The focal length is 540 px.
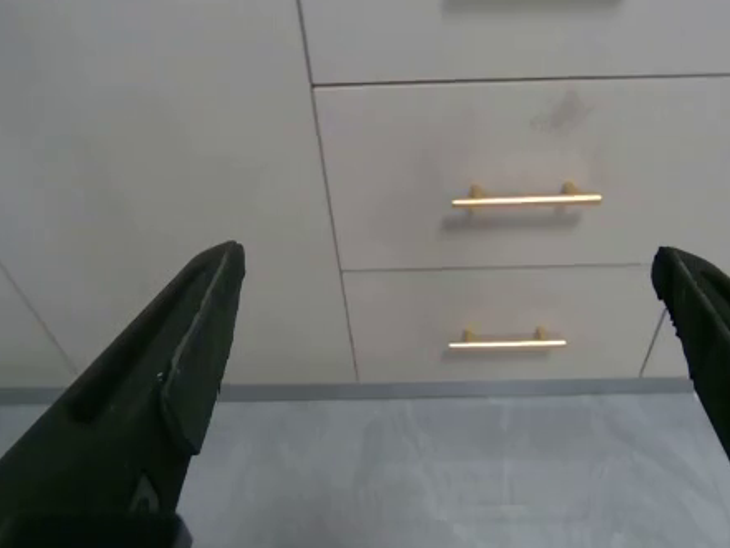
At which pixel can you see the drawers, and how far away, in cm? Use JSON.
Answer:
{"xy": [530, 174], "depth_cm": 57.4}

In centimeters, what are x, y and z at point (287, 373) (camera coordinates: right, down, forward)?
(-12.1, 15.7, 87.4)

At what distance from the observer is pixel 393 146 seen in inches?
22.26

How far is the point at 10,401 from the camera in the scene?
95.9cm

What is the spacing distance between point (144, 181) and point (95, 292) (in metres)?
0.219

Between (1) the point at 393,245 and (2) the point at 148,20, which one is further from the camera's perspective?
(1) the point at 393,245

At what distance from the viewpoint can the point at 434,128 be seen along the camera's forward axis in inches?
21.48

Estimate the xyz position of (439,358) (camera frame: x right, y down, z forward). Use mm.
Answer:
(114, 128, 820)

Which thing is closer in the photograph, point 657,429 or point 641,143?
point 641,143

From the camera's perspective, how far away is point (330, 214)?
2.083 ft

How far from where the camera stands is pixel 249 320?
0.777m

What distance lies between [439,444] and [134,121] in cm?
57.7

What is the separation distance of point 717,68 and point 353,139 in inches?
13.93

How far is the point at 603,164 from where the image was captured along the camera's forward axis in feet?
1.831

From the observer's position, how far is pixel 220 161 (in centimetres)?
59.4

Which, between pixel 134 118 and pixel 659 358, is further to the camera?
pixel 659 358

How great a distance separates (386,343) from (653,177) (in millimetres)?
419

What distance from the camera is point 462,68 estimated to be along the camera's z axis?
0.501 m
